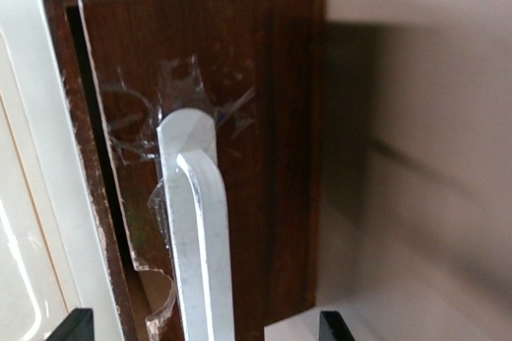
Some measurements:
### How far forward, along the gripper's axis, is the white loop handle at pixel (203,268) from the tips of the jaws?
0.035 metres

